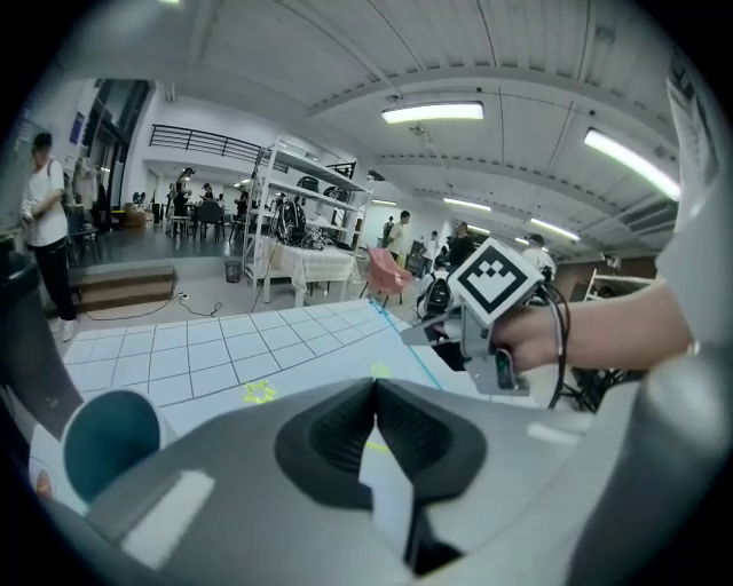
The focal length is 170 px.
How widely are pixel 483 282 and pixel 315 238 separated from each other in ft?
5.09

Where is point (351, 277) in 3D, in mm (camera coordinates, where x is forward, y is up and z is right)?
(1692, 157, -197)

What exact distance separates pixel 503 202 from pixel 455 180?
4.549ft

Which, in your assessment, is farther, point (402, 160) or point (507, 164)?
point (402, 160)

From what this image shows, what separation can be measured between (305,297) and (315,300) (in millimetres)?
151

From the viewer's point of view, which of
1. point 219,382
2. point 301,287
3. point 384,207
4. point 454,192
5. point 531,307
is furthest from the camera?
point 384,207

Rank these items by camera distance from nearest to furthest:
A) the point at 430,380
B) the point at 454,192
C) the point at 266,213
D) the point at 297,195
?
the point at 430,380
the point at 266,213
the point at 297,195
the point at 454,192

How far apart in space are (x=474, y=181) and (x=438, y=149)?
4.017 ft

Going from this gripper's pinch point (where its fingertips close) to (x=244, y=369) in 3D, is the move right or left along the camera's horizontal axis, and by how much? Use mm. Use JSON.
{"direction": "left", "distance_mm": 204}

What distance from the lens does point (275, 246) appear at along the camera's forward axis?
1448 mm

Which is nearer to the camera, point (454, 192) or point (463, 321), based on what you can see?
point (463, 321)

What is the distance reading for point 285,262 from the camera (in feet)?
4.46

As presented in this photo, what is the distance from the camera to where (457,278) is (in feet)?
0.57

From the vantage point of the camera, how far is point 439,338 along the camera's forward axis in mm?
204

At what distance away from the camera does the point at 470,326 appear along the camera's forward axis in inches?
6.38

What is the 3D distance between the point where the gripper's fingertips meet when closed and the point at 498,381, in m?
0.14

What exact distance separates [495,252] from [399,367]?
0.883 ft

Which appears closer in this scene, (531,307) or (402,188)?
(531,307)

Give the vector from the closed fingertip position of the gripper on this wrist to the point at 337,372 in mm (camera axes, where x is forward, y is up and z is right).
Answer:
(168, -82, -66)

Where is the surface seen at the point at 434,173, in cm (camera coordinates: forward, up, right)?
(330.9, 270.8, 142.9)

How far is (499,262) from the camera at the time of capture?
0.14 meters

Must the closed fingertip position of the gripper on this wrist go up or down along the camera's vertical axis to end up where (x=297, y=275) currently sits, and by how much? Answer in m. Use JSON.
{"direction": "up", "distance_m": 0.191}

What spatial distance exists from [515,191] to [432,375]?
4323 millimetres

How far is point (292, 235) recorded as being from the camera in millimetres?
1400

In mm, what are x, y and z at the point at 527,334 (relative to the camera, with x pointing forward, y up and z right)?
(136, -41, 156)

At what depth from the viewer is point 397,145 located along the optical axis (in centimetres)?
269.0

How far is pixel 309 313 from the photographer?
1.427 ft
